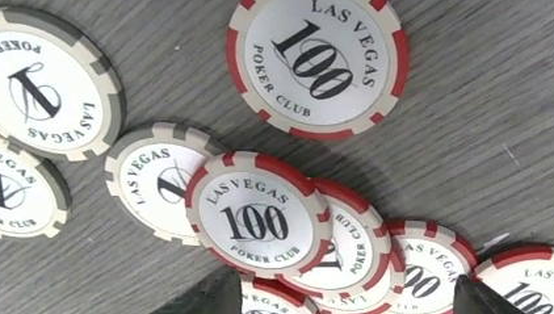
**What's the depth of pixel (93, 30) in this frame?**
About 13.8 cm.

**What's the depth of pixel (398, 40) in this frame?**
About 12.0 cm.

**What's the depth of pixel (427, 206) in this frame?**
About 14.7 cm.

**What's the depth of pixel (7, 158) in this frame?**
About 16.3 cm.

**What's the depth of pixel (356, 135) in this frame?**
About 13.9 cm.

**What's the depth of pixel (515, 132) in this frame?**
About 12.9 cm.

